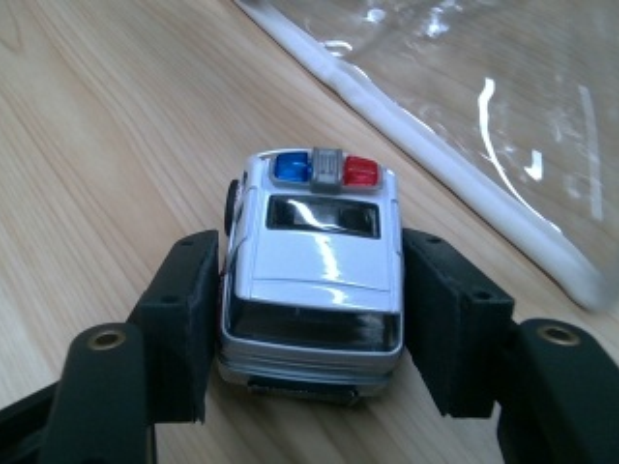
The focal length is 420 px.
depth at the point at (x=175, y=84) = 14.9 centimetres.
est. distance the point at (x=287, y=333) to the point at (x=283, y=180) = 3.1 centimetres.
depth to the point at (x=443, y=159) = 13.8 centimetres.
the point at (x=411, y=91) range from camera = 15.7 centimetres.
farther target (the point at (x=26, y=354), the point at (x=287, y=333)) = The point at (x=26, y=354).
the point at (x=411, y=91) distance from the point at (x=175, y=84) = 8.6 centimetres.
the point at (x=283, y=180) depth from viewpoint = 8.8 centimetres.
depth at the point at (x=68, y=318) = 10.2 centimetres.
